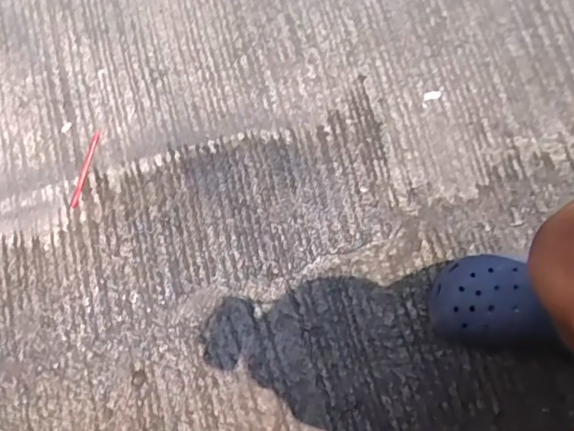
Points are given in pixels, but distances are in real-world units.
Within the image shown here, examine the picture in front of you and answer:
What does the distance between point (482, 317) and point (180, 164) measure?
473 mm

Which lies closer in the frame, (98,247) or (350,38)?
(98,247)

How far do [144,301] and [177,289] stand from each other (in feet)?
0.164

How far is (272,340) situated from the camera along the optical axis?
0.722 m

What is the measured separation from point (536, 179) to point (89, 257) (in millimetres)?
661

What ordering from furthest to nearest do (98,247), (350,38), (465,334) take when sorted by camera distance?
(350,38)
(98,247)
(465,334)

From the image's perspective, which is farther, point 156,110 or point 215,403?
point 156,110

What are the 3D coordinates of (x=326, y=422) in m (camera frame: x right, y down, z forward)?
(0.052, 0.270, 0.690)

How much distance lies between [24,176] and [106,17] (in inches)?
11.50

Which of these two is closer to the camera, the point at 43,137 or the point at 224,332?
the point at 224,332

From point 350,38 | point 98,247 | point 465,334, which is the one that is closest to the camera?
point 465,334

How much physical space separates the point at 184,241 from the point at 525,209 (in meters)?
0.495

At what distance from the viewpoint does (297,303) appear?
73.6cm

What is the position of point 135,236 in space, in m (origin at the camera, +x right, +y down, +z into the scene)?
(-0.221, 0.031, 0.771)

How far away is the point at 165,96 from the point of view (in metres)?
0.829

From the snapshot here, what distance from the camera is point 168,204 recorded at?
0.782 metres

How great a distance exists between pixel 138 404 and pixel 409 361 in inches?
14.45

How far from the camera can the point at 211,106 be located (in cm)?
82.2

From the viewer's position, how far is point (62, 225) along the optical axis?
2.548 feet

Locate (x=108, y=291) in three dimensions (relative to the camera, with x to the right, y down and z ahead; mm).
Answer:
(-253, 107, 750)

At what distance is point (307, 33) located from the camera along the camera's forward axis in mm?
865

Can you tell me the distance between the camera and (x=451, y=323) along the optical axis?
67.7 cm

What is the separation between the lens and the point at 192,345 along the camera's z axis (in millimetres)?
727
